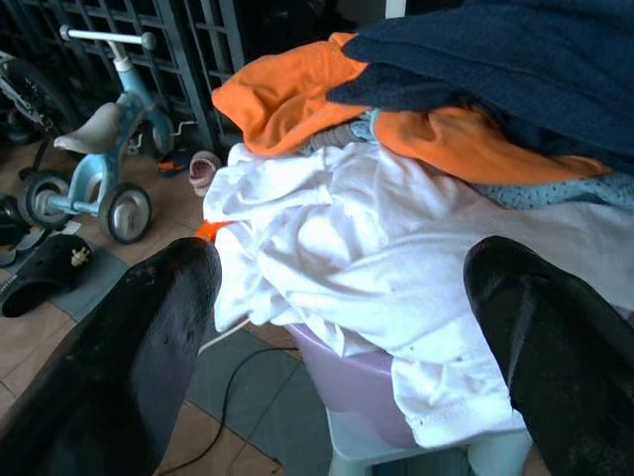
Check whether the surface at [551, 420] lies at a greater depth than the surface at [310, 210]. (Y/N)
N
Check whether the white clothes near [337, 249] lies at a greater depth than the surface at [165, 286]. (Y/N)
Y
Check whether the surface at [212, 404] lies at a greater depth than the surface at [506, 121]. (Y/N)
Y
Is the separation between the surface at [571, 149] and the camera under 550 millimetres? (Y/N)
Y
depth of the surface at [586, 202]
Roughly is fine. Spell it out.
two hundred thirty millimetres
